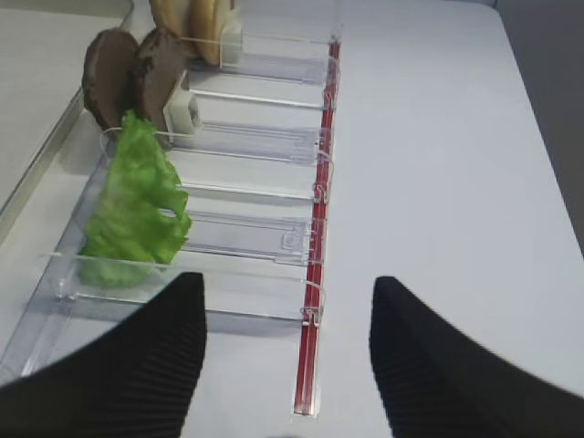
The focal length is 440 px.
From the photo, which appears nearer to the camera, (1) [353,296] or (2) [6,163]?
(1) [353,296]

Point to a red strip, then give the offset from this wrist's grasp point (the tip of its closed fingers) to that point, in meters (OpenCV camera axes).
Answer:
(320, 219), offset (0.021, -0.014, 0.230)

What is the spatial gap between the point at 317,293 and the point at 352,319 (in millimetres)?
30

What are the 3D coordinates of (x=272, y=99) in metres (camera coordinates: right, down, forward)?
(-0.022, -0.105, 0.439)

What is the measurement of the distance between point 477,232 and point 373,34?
0.912 ft

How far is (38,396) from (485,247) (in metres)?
0.336

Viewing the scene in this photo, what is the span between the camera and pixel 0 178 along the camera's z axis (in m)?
0.359

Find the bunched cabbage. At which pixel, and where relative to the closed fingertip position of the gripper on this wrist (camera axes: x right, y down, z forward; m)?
(137,205), offset (-0.097, -0.025, 0.154)

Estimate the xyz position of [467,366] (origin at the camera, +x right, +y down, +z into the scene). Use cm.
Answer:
(2.9, 2.7, 7.5)

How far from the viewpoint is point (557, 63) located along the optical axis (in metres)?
0.580

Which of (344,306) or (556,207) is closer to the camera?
(344,306)

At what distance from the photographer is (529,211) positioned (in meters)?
0.368

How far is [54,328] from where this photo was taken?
0.290 m

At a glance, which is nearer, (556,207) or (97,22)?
(556,207)

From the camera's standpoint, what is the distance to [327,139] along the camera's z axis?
408 mm

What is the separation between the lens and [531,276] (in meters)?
0.330

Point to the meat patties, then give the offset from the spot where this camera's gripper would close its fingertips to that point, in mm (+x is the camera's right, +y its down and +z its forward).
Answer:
(131, 75), offset (-116, -118, 198)

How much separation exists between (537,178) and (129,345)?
1.302 feet

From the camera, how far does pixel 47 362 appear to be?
27.7cm

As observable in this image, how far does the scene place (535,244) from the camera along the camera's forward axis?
1.144 ft
